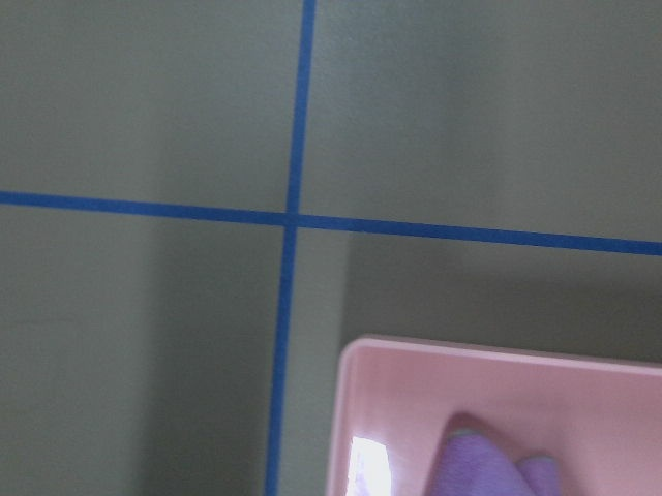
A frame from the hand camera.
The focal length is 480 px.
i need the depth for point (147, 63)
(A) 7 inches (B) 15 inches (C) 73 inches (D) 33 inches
B
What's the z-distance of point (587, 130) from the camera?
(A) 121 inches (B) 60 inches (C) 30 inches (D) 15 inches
D
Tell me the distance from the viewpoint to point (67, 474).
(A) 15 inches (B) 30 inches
A
